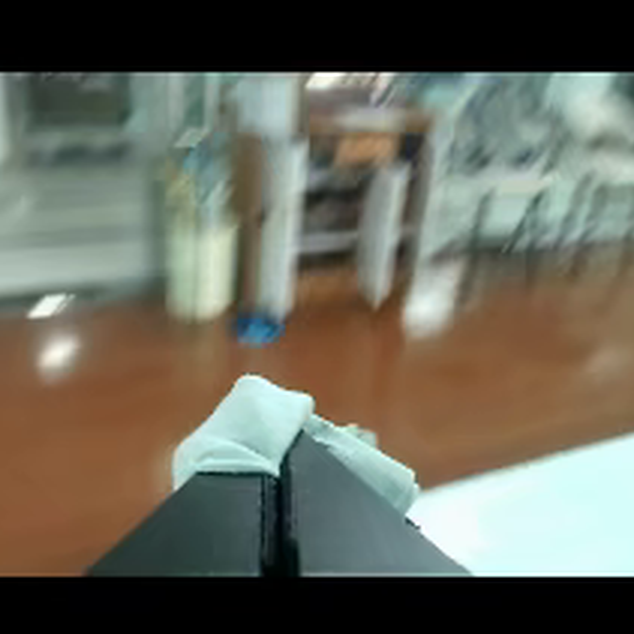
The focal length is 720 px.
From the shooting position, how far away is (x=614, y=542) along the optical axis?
1.078m

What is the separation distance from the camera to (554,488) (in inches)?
46.27

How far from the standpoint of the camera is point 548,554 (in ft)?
3.393

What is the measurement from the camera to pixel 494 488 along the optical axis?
3.787 feet

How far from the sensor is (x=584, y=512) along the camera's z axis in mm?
1130

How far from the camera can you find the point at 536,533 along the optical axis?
3.518 feet

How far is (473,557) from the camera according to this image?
3.310 feet

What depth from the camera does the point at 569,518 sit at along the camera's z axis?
111.4 cm

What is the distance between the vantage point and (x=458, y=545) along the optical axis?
1028 mm
